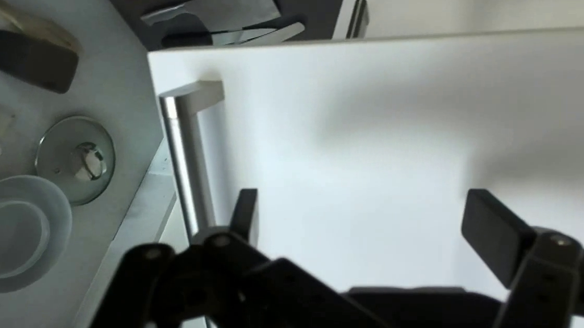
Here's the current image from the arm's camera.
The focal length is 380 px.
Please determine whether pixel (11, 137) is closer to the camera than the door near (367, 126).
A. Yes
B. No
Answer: B. No
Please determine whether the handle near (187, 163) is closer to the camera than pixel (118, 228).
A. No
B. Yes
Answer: B. Yes
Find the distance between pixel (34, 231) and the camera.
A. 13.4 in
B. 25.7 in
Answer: B. 25.7 in
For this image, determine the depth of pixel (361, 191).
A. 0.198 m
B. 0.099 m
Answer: A. 0.198 m
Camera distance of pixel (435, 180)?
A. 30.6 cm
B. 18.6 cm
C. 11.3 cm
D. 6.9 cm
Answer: B. 18.6 cm
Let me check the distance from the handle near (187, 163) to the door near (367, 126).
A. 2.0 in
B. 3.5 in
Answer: B. 3.5 in
